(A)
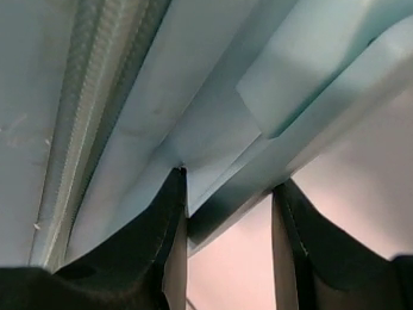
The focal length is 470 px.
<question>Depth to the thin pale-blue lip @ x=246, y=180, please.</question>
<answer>roughly 12.0cm</answer>
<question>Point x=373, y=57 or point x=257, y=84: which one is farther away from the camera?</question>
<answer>point x=257, y=84</answer>
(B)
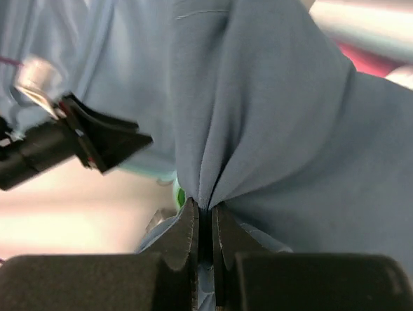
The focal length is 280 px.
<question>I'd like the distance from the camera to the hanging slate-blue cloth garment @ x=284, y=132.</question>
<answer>roughly 14.6cm</answer>
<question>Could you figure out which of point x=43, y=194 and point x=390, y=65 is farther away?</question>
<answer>point x=43, y=194</answer>
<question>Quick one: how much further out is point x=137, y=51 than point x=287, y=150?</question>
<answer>roughly 36.5cm</answer>
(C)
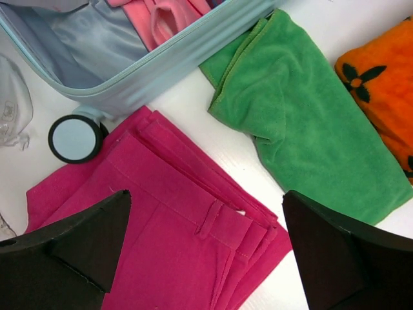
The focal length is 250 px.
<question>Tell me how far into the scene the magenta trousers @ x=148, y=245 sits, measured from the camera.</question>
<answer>roughly 29.1cm</answer>
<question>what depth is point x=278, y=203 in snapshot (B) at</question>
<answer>roughly 15.4cm</answer>
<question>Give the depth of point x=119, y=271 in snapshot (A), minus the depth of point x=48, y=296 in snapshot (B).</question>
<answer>4.6cm</answer>
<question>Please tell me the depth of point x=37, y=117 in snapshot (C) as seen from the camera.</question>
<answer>roughly 32.2cm</answer>
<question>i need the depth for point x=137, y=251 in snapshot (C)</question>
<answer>roughly 29.1cm</answer>
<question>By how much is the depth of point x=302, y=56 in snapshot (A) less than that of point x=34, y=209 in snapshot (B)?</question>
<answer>62.4cm</answer>
